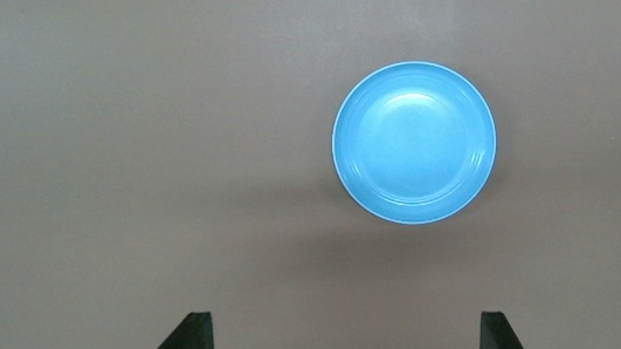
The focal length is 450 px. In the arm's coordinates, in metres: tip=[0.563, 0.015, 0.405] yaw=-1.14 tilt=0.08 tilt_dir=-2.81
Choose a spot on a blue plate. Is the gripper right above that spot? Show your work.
Blue plate: pixel (413, 138)
Spot straight below the gripper: (371, 146)
Error right in the picture: about 0.052 m
Error up in the picture: about 0.008 m
Picture right, in the arm's axes = (cos(yaw), sin(yaw)) = (cos(-1.14), sin(-1.14)) = (0.418, -0.909)
Picture up, in the arm's axes = (-sin(yaw), cos(yaw)) = (0.909, 0.418)
Move = error right * picture right + error up * picture up = 0.052 * (0.418, -0.909) + 0.008 * (0.909, 0.418) = (0.029, -0.044) m
Goal = tip + move = (0.563, 0.015) + (0.029, -0.044) = (0.592, -0.029) m
Length of the move = sqrt(0.029^2 + (-0.044)^2) = 0.053 m
Lined up (within 0.02 m)? 0.053 >= 0.02, so no
